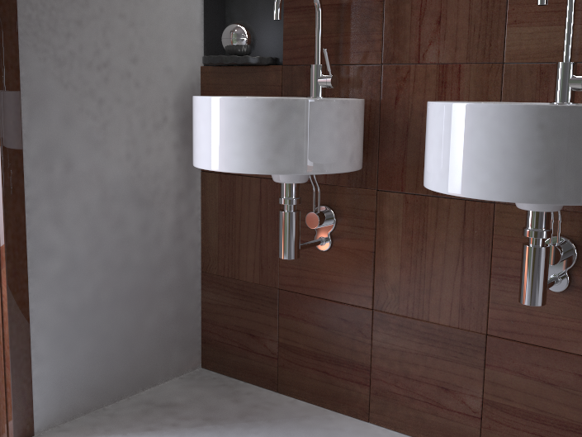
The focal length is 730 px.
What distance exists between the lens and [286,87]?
2015 mm

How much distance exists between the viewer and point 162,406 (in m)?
2.07

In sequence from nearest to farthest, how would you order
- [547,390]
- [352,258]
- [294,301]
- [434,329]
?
[547,390] → [434,329] → [352,258] → [294,301]

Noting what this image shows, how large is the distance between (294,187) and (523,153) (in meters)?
0.72

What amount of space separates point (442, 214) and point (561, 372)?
449 mm

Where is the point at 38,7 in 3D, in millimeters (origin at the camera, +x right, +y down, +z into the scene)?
(-605, -506, 1752)

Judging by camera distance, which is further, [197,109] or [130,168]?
[130,168]

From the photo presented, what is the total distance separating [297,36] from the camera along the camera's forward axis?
1.97 m

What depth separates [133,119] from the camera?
202 cm

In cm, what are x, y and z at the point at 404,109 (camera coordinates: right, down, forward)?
(28, -27, 180)

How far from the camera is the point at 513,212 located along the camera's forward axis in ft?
5.47

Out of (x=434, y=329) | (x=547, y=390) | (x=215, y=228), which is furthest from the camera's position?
(x=215, y=228)

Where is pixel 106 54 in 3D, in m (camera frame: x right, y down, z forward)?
(-0.49, -0.43, 1.92)

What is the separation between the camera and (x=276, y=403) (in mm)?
2104

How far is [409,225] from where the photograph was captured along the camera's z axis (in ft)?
6.02

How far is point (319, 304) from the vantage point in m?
2.04

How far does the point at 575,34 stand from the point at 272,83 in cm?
83

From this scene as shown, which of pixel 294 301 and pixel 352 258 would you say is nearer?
pixel 352 258

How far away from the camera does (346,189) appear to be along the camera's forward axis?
76.1 inches

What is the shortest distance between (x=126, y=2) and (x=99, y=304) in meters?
0.82

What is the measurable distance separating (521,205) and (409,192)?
41cm

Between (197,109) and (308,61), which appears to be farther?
(308,61)

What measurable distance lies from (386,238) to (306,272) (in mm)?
282
